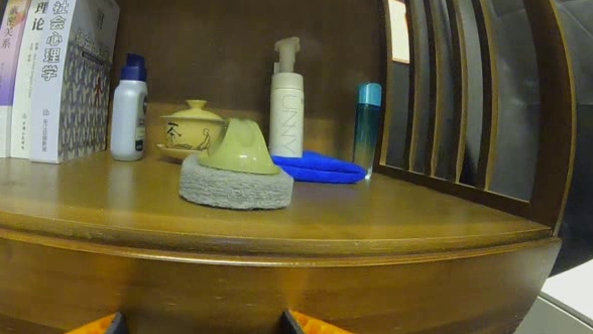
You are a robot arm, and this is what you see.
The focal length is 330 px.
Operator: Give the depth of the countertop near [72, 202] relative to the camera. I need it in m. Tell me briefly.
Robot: The countertop near [72, 202] is at a depth of 0.148 m.
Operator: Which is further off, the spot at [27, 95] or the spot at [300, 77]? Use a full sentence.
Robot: Between the spot at [27, 95] and the spot at [300, 77], the object deeper in the scene is the spot at [300, 77].
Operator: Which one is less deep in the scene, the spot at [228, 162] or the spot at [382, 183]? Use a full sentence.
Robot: Measured from the camera, the closer of the spot at [228, 162] and the spot at [382, 183] is the spot at [228, 162].
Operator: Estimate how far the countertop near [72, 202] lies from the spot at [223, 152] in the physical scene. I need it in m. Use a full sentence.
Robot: The estimated distance from the countertop near [72, 202] to the spot at [223, 152] is 0.099 m.
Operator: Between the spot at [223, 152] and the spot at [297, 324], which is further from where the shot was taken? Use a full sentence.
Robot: As for the spot at [297, 324] and the spot at [223, 152], the farther away is the spot at [223, 152].
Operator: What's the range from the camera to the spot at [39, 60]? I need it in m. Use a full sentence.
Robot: The spot at [39, 60] has a depth from the camera of 0.237 m.
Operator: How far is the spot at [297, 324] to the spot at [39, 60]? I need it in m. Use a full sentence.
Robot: The 3D distance between the spot at [297, 324] and the spot at [39, 60] comes to 0.340 m.
